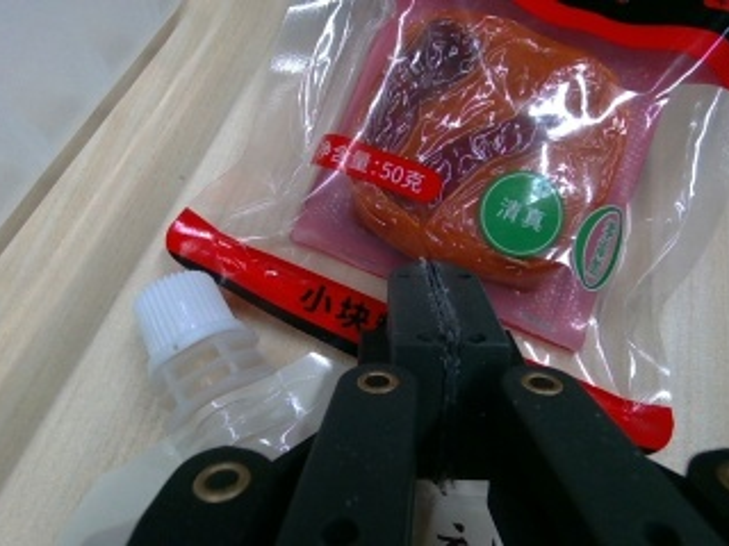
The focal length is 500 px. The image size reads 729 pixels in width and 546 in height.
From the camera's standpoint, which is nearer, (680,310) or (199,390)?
(199,390)

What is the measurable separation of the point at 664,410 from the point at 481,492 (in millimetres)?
52

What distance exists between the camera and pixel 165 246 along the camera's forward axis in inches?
4.76

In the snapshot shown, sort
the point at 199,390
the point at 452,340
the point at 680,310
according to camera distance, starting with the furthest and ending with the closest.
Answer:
the point at 680,310 > the point at 199,390 > the point at 452,340

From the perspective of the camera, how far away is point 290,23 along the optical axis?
0.511 feet

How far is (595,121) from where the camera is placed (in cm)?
10.7

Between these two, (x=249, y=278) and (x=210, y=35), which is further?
(x=210, y=35)

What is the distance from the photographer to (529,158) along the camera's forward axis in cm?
10.5

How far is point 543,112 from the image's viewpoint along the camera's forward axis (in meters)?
0.107

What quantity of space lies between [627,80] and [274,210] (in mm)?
89

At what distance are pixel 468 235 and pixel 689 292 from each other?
6.5cm

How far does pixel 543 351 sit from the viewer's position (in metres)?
0.108

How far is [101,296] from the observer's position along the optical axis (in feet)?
0.377

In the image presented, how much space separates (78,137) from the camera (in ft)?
0.425

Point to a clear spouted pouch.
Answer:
(210, 365)

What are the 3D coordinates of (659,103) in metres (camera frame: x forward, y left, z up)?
(0.111, -0.068, 0.039)

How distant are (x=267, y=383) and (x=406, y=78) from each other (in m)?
0.074

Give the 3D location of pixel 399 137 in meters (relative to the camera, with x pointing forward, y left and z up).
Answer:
(0.109, -0.008, 0.030)
